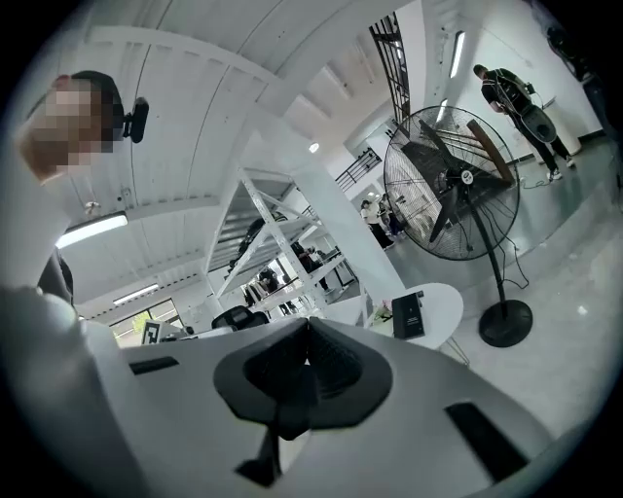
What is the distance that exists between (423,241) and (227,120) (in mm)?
2096

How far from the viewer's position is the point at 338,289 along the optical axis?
3.243 metres

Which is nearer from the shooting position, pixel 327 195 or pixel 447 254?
pixel 447 254

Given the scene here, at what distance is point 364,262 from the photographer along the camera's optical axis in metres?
1.053

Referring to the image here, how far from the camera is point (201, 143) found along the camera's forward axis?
48.56 inches

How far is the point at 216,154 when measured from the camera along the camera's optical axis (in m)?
1.488

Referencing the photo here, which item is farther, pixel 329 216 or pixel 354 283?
pixel 354 283

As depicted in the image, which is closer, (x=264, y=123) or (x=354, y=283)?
(x=264, y=123)

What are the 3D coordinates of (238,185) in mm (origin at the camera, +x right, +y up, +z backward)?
(-511, 430, -919)

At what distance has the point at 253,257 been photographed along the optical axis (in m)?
1.305

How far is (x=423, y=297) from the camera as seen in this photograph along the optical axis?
61.2 cm

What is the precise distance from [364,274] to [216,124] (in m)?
2.108

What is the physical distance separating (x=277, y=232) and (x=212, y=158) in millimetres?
1661

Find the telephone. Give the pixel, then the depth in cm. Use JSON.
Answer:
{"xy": [409, 315], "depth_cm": 49.7}

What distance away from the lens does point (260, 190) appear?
46.49 inches

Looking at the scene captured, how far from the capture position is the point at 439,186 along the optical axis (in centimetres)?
56.5

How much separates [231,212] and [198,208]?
1.218 metres

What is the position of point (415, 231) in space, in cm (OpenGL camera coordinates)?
(49.7, 7.7, -62.6)
